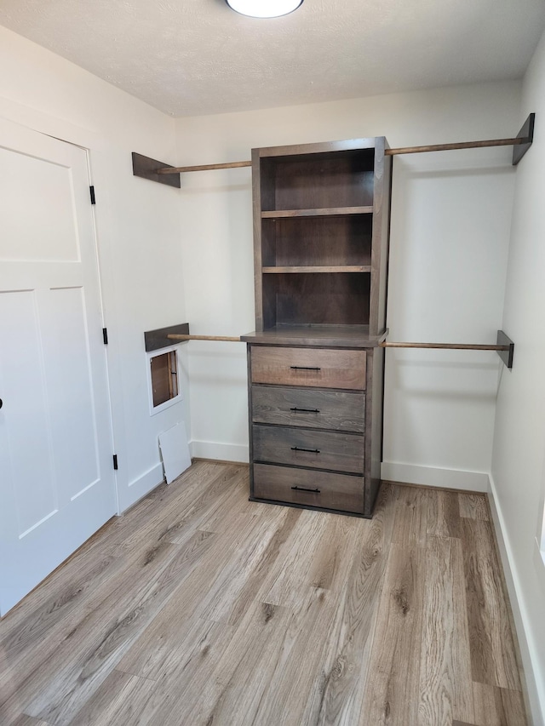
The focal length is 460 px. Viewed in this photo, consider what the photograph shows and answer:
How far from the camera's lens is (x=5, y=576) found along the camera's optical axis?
1899mm

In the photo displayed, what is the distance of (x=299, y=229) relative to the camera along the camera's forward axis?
2.90 m

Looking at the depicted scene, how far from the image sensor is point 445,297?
273cm

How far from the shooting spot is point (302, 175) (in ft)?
9.32

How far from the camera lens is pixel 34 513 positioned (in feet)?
6.75

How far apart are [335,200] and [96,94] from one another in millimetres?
1396

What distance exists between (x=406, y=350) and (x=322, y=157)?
1.24 meters

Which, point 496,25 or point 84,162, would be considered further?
point 84,162

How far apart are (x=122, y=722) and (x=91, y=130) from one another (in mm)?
2467

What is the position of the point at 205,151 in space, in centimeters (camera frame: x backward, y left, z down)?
(-304, 44, -138)

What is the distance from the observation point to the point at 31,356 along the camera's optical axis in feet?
6.63

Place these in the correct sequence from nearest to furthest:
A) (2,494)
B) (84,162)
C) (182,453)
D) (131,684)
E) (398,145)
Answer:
(131,684) → (2,494) → (84,162) → (398,145) → (182,453)

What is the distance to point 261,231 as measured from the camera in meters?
2.64

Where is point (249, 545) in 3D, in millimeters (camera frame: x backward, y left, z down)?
(-2357, 114, 928)

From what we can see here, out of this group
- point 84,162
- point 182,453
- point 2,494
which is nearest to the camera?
point 2,494

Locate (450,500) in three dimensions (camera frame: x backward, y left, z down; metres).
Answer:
(-2.79, -1.07, 0.82)

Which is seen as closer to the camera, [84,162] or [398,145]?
[84,162]

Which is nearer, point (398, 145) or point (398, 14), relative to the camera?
point (398, 14)

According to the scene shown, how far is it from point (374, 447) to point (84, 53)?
2433 millimetres

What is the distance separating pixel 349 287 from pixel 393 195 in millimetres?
584

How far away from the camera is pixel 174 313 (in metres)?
3.12

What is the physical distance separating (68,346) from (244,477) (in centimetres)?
148

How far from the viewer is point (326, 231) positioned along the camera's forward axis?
9.35ft
